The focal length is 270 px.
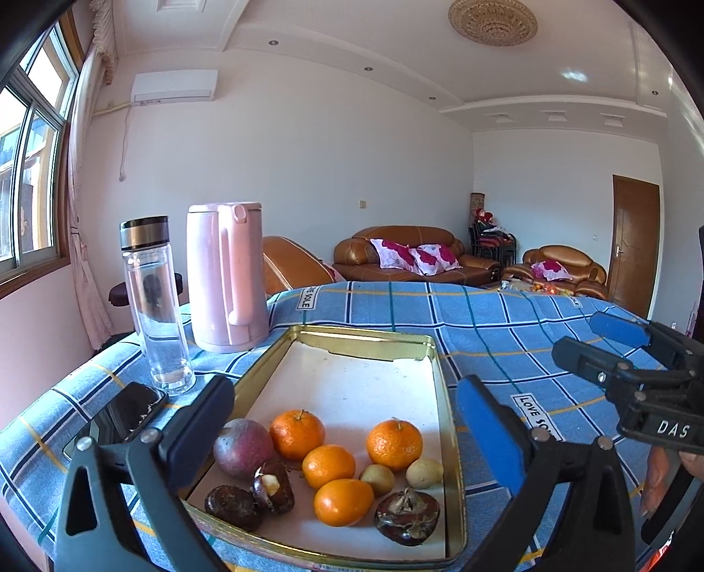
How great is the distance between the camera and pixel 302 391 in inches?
11.66

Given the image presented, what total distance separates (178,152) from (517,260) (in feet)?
15.725

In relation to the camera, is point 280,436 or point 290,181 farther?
point 290,181

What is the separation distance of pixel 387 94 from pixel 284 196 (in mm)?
2046

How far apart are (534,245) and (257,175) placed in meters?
4.034

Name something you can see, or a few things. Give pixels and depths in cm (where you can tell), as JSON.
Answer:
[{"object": "blue checked tablecloth", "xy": [506, 335], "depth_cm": 42.7}, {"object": "black phone", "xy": [119, 416]}, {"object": "pink kettle", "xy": [224, 275], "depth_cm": 35.1}, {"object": "gold metal tin tray", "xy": [440, 374], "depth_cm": 27.5}, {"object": "clear water bottle", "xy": [156, 304]}, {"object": "purple-red round fruit", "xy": [243, 447], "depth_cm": 16.3}]

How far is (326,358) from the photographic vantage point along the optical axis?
362 mm

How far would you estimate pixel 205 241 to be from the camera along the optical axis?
1.126ft

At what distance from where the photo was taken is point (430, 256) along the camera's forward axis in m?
2.820

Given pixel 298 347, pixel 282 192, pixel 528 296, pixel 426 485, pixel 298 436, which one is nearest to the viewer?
pixel 426 485

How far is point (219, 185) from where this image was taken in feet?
6.807

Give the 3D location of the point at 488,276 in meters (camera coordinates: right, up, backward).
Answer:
(1.838, 0.317, -3.067)

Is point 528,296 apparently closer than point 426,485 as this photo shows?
No

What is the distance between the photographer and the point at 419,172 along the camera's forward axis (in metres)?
3.350

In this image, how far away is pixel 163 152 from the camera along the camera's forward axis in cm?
167.4

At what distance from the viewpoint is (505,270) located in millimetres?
3114

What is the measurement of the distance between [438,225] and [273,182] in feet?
8.330

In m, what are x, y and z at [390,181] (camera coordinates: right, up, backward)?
(0.584, 1.497, -3.120)
